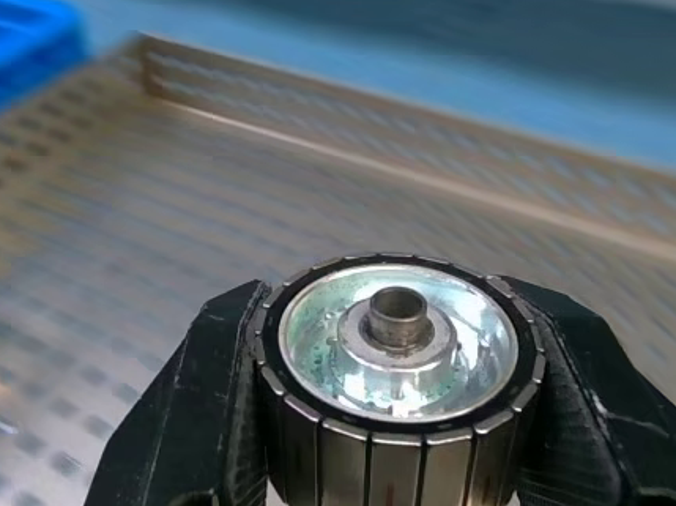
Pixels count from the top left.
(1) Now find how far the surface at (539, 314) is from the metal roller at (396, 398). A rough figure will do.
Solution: Approximately 23 mm
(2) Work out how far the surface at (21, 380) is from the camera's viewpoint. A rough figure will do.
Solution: Approximately 216 mm
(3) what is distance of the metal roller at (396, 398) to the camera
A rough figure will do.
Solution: Approximately 73 mm
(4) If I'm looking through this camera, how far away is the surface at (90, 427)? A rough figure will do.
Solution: Approximately 204 mm
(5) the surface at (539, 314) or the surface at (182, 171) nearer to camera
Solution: The surface at (539, 314)
